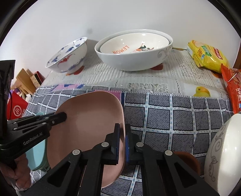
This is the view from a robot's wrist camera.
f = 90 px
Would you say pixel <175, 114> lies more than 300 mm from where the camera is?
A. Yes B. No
B. No
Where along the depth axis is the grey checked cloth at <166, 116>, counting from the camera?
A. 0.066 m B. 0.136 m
B. 0.136 m
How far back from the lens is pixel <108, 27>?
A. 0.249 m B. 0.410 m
A. 0.249 m
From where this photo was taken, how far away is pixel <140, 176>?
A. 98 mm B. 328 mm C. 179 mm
A. 98 mm
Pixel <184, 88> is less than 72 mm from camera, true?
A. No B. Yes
A. No
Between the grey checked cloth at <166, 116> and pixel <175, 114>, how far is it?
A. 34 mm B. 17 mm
B. 17 mm
